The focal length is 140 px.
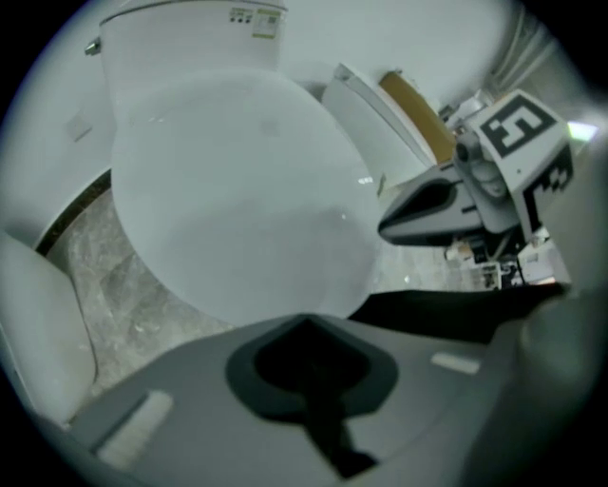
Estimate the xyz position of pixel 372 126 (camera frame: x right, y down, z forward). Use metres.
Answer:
(0.306, -0.546, 0.512)

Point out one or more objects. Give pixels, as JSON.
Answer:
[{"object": "white toilet lid", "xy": [238, 181]}, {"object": "tank", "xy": [180, 37]}]

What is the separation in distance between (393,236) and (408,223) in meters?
0.02

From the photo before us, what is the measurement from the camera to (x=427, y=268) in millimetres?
1110

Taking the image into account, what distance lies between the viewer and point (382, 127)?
489mm

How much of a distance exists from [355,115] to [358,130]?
0.249 ft

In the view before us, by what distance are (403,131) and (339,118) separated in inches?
12.80

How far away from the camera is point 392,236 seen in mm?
134

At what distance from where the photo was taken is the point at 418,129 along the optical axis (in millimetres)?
544

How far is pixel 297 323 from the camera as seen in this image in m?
0.09

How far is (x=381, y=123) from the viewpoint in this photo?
18.74 inches

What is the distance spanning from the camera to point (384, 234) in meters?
0.14

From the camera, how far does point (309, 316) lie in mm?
101

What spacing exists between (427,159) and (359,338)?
75.6 centimetres

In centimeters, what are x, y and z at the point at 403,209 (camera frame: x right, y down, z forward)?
(10.0, -3.6, 12.9)
